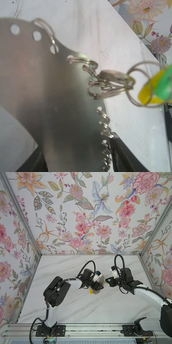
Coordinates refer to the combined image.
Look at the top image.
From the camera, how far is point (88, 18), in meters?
0.262 m from the camera.
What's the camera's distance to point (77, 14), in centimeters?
Around 24.0 cm.
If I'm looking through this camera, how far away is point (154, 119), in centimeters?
Close to 28.2 cm.
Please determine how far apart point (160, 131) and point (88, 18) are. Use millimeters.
roughly 353 mm
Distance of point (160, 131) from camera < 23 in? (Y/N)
Y
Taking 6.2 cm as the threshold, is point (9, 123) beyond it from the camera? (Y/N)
Y
